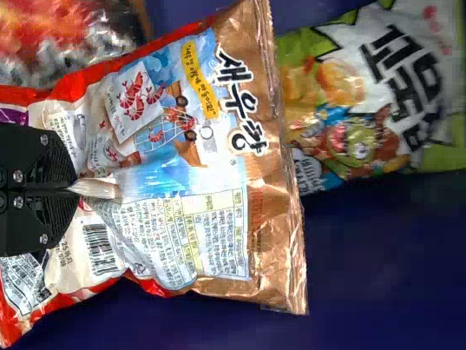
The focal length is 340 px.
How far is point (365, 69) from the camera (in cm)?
26.9
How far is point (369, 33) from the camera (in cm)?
27.2
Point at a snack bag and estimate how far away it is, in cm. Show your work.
Location: (372, 78)
Edges: (362, 8), (390, 171)
Span in pixels = √((390 − 362)² + (171 − 8)²) = 165 px
True span ≈ 13.7 cm
Depth = focal length × true span ÷ span in pixels = 340 × 13.7 ÷ 165 = 28.2 cm
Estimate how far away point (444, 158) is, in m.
0.302
